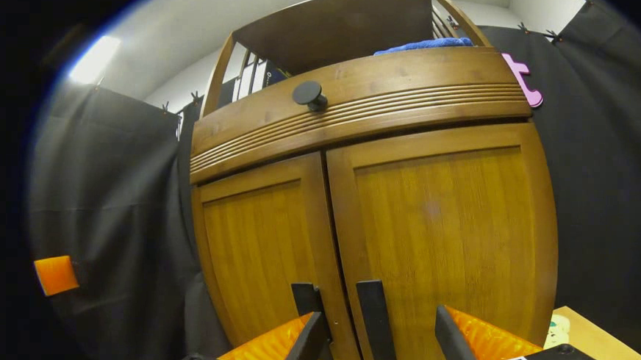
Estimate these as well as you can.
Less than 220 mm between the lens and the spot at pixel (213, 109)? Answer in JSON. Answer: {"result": false}
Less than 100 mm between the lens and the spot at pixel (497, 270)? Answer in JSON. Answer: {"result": false}
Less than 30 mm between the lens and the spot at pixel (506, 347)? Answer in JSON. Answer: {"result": false}
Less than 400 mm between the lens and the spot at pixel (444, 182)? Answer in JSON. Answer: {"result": true}
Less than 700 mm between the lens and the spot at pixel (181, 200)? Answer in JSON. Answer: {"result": false}
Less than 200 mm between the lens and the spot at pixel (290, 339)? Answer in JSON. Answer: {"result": true}
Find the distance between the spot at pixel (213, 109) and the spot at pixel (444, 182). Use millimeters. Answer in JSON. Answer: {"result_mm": 516}
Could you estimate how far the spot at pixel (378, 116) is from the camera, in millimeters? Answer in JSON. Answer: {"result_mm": 290}
